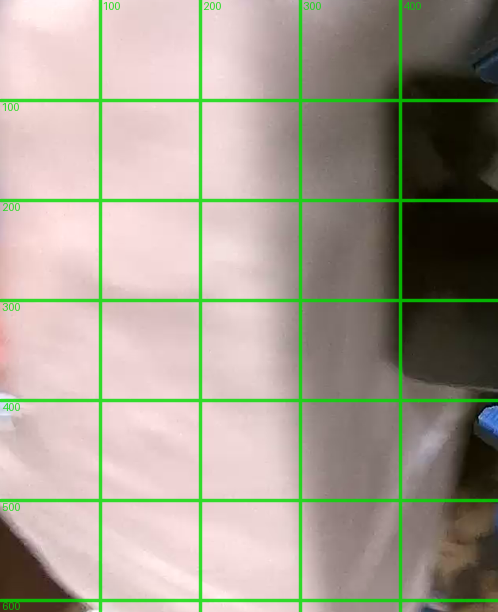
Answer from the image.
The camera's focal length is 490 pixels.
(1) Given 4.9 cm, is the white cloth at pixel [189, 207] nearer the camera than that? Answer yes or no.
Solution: no
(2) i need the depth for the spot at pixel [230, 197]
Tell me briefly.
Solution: About 11.6 cm.
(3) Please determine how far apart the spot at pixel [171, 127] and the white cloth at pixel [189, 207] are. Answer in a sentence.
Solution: My estimate is 2.1 cm.
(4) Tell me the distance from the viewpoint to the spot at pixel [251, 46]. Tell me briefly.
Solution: Roughly 9.8 cm.
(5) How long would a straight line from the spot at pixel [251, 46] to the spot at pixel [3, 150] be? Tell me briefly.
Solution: Looks like 11.3 cm.
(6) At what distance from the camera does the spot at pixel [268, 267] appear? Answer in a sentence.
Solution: That's 12.7 cm.
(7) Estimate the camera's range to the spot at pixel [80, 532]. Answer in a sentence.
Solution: It's roughly 37.8 cm from the lens.
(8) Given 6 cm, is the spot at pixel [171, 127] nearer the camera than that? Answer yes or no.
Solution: no
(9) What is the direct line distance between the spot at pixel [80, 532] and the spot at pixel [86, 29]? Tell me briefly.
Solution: Just about 39.2 cm.
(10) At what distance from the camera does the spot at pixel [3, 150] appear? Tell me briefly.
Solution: Estimated at 16.1 cm.
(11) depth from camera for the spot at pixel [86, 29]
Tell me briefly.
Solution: Close to 11.3 cm.
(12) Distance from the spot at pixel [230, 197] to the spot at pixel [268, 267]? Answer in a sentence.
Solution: I get 2.2 cm.
